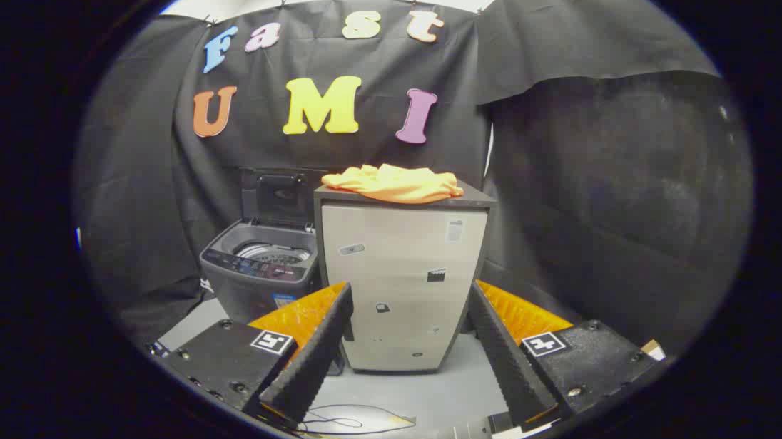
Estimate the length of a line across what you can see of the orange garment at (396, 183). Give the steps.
True size ~ 30.1 cm
Opposite edges: (322, 177), (463, 190)
Size in the image = sqrt((463 - 322)**2 + (190 - 177)**2) = 142 px
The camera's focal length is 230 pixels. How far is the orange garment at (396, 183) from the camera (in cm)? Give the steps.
Depth = focal length * true size / size in the image = 230 * 30.1 / 142 = 48.8 cm
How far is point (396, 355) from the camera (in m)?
0.576
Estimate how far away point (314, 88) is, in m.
0.872
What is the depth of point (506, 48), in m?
0.646
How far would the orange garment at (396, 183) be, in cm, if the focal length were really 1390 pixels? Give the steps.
Depth = focal length * true size / size in the image = 1390 * 30.1 / 142 = 294.6 cm
